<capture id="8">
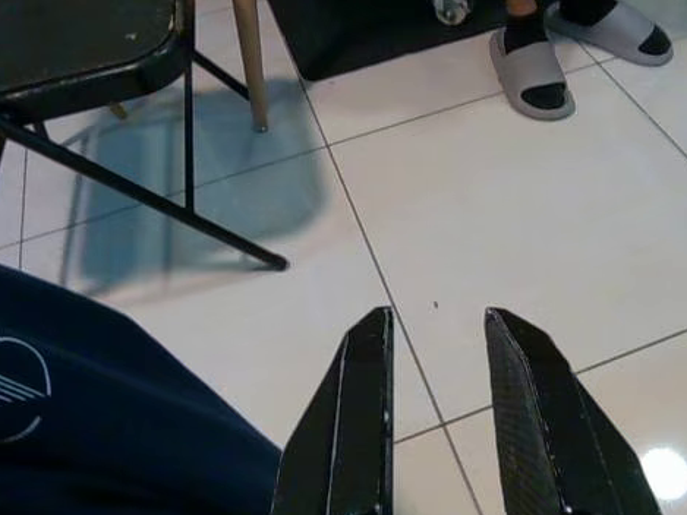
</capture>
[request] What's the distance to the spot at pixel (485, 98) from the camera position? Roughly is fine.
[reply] 1103 mm
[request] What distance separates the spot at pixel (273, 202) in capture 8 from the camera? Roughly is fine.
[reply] 1031 mm
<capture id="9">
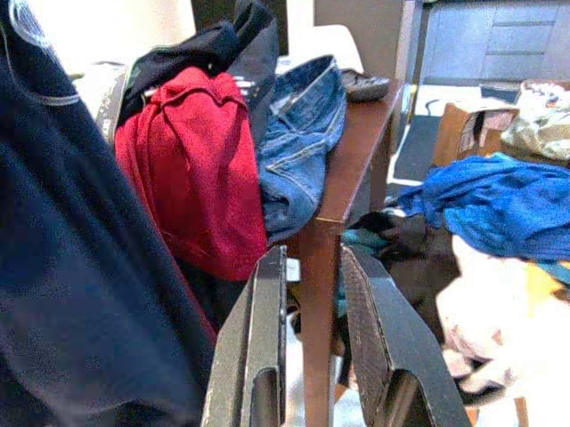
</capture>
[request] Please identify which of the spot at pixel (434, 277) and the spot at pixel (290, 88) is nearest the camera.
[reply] the spot at pixel (434, 277)
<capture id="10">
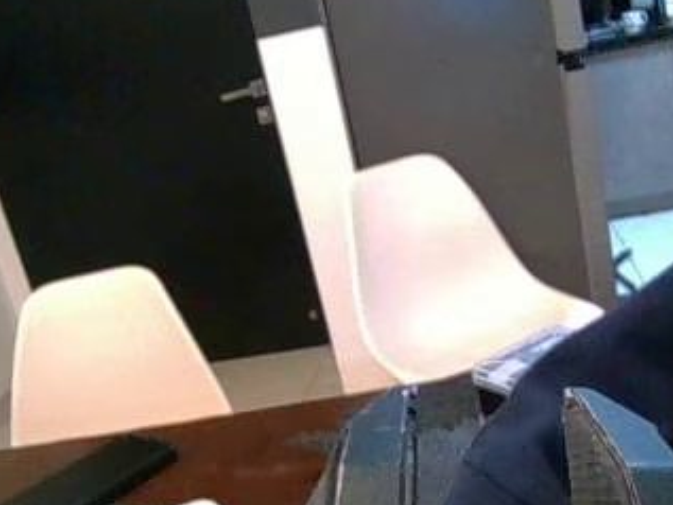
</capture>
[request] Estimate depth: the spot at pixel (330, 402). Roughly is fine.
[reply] 703 mm
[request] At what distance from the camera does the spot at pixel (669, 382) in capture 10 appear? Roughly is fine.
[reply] 168 mm
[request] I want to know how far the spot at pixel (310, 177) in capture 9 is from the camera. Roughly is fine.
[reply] 385 mm
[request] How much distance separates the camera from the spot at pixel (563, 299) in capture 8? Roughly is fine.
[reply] 854 mm
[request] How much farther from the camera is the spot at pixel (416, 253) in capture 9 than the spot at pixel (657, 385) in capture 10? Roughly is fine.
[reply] 283 mm
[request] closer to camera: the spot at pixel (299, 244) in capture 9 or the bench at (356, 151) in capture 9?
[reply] the spot at pixel (299, 244) in capture 9
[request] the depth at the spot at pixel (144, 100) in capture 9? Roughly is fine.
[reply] 423 mm
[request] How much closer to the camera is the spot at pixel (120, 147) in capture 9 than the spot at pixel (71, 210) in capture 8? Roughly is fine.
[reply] 751 mm
